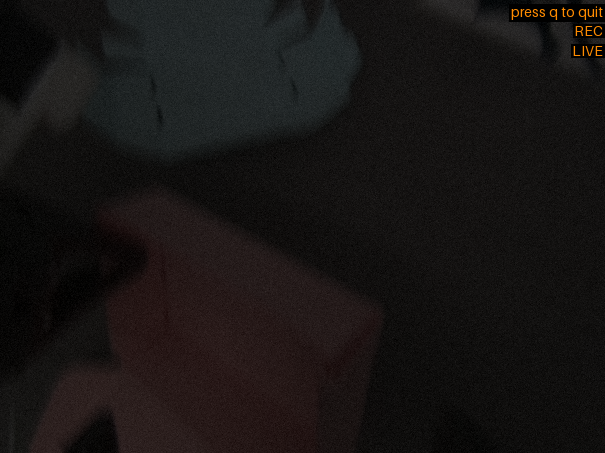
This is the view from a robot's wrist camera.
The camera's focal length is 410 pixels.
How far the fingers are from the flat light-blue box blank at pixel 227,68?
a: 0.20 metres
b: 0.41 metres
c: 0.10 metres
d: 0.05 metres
b
